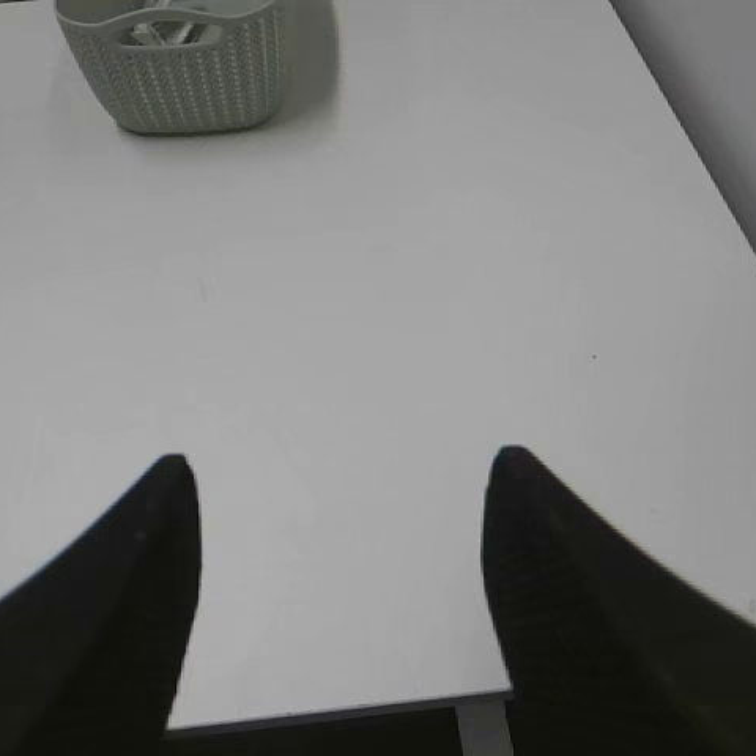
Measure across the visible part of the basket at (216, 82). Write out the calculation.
Actual size ~ 13.0 cm
Edge pixels: (81, 66), (289, 66)
Size in the image = 289 - 81 = 208 px
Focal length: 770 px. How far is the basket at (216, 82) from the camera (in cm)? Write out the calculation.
Distance = focal length * actual size / size in the image = 770 * 13.0 / 208 = 48.1 cm
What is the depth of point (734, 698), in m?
0.061
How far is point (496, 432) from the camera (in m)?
0.380
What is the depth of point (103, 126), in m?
0.543
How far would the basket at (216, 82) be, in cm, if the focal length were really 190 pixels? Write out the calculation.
Distance = focal length * actual size / size in the image = 190 * 13.0 / 208 = 11.9 cm
